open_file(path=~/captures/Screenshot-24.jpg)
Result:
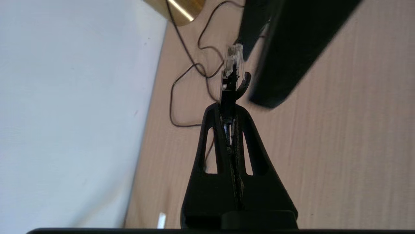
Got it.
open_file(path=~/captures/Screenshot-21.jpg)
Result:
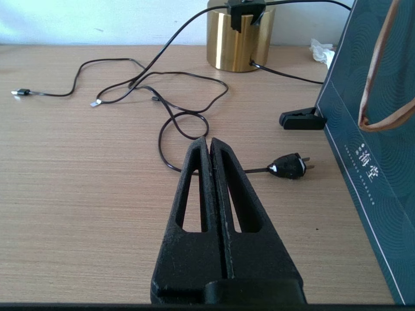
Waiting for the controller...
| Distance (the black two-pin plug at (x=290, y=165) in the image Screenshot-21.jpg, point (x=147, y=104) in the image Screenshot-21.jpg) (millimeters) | 245 |
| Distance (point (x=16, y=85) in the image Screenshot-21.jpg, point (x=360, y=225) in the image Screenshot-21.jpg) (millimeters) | 577 |
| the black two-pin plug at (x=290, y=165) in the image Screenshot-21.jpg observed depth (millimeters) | 346 |
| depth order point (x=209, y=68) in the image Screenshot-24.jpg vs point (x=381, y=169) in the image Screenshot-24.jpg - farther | point (x=209, y=68) in the image Screenshot-24.jpg |
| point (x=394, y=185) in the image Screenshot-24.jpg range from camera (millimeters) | 259 |
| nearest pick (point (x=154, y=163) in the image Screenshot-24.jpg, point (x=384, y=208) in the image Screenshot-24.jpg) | point (x=384, y=208) in the image Screenshot-24.jpg |
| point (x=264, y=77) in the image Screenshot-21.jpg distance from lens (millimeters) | 517 |
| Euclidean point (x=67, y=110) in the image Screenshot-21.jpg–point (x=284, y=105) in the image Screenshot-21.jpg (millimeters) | 351 |
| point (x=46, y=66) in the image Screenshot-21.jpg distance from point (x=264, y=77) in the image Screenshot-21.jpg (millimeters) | 421 |
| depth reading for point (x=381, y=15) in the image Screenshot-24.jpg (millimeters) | 304 |
